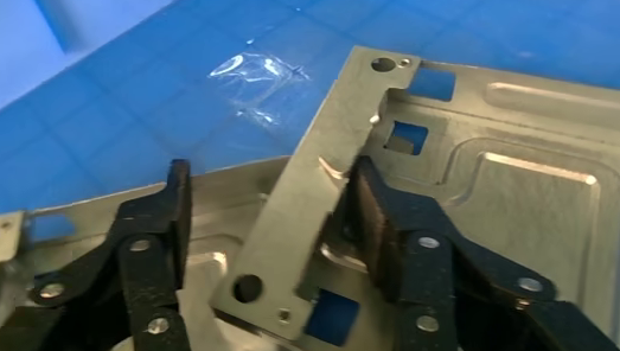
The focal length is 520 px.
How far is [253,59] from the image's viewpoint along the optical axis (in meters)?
0.240

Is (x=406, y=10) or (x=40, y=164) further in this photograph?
(x=406, y=10)

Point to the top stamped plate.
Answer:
[536, 178]

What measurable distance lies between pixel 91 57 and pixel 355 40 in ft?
0.441

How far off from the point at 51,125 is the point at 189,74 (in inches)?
2.70

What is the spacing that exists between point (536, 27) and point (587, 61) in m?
0.026

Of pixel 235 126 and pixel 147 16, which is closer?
pixel 235 126

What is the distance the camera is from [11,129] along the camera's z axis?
0.225 metres

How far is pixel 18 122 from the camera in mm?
228

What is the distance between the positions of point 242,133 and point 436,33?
0.098 metres

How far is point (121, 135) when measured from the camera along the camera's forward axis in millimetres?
216

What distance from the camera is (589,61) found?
0.707 feet

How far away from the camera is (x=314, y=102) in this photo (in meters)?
0.217

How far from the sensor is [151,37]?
260 millimetres

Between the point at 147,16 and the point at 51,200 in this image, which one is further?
the point at 147,16

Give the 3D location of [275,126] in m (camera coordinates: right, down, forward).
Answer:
(-0.015, -0.020, 0.211)

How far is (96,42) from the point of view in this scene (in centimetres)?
25.6

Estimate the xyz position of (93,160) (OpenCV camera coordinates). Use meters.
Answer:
(-0.092, -0.006, 0.208)
